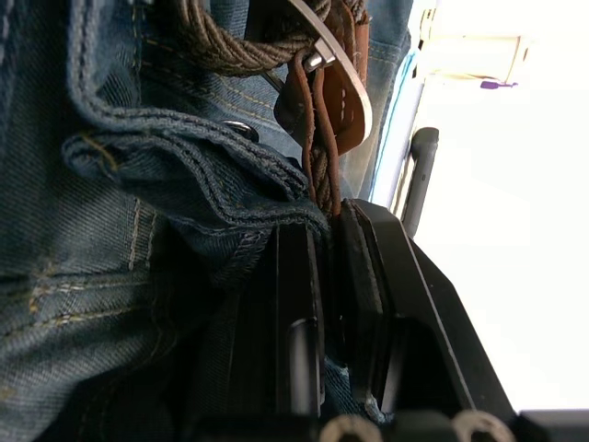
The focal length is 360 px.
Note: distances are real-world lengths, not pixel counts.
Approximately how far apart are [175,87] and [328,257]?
2.29 inches

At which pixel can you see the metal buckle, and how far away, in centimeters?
(318, 34), 8.0 centimeters

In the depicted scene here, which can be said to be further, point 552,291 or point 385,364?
point 552,291

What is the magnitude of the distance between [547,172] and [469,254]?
7.69 inches

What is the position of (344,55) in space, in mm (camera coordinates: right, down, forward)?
(11, -38, 83)

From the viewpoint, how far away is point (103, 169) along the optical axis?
0.218ft

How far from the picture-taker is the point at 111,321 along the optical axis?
84 millimetres

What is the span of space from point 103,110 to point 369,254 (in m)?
0.054

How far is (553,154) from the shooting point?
635 mm

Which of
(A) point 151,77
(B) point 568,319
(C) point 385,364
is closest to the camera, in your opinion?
(C) point 385,364

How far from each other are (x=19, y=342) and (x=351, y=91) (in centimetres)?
8.6

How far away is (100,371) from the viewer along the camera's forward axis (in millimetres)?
81

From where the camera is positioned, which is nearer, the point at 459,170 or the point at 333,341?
the point at 333,341

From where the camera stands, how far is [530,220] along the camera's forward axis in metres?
0.642

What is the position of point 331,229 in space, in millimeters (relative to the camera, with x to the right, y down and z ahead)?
(8, 2, 80)

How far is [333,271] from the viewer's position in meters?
0.077

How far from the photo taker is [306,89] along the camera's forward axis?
83mm

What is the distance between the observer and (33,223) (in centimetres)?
6.8
